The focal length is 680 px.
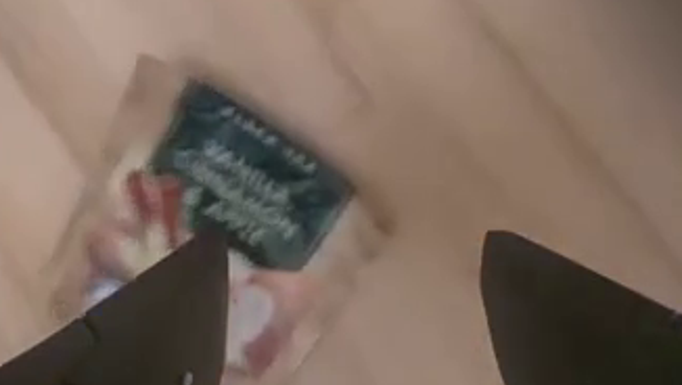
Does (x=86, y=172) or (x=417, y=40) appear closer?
(x=417, y=40)

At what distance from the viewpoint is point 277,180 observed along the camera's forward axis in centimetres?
14.8

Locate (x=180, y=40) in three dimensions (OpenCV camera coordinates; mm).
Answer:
(-37, -35, 152)

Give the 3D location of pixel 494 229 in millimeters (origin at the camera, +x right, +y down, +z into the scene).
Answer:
(31, 7, 142)

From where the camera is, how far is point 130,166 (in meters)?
0.16

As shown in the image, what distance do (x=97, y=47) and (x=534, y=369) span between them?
0.12 m

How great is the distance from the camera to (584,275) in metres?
0.09

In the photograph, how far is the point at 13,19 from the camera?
16.3cm

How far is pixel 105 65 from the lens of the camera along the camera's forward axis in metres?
0.16

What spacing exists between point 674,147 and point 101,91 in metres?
0.12

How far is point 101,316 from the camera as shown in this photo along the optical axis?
0.07 metres

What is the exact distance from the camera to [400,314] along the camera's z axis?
15.1 cm

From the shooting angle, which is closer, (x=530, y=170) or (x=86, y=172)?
(x=530, y=170)

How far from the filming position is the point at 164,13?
0.15 meters

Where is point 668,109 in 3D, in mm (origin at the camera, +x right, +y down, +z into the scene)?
(61, -16, 129)

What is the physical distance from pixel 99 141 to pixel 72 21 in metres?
0.03

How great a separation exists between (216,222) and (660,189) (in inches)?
3.58

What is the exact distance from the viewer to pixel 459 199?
0.468 feet

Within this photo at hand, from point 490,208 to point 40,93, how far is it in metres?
0.11

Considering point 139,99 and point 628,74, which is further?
point 139,99

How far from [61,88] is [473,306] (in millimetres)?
110
